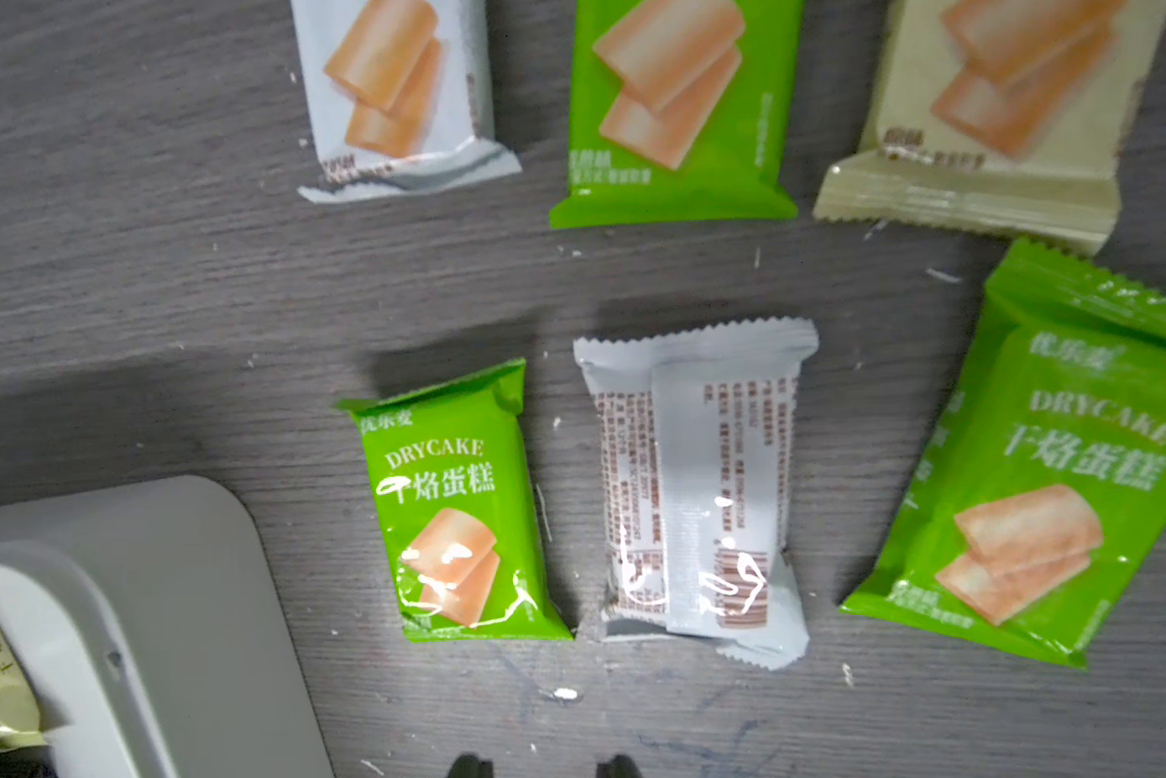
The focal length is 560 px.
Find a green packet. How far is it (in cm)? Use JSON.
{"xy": [463, 510], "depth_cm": 15.2}
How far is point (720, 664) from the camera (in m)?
0.164
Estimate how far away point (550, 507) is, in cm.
16.3
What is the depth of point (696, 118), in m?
0.117
